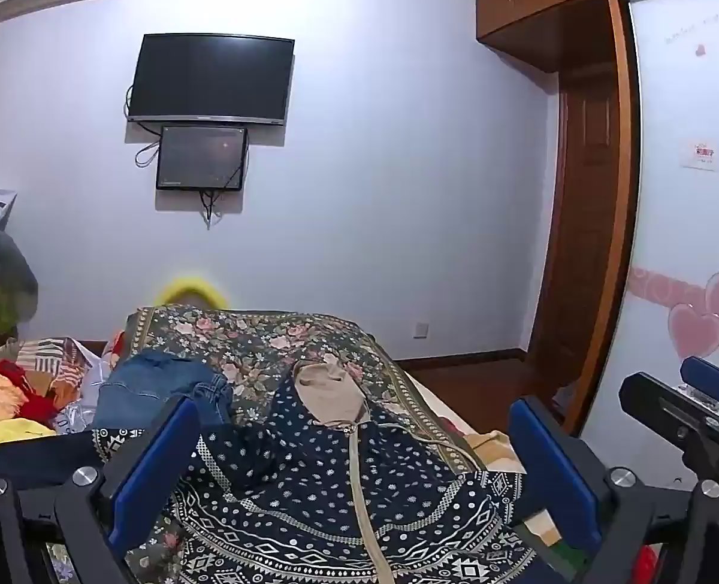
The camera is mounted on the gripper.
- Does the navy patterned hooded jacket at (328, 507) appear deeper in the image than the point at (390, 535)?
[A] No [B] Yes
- [B]
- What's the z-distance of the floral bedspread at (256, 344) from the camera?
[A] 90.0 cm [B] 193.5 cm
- [A]
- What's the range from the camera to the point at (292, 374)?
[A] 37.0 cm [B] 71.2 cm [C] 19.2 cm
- [B]
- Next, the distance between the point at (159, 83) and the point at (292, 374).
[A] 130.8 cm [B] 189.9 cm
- [A]
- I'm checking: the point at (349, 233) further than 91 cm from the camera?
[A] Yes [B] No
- [A]
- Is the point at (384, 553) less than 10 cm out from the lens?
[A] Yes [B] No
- [B]
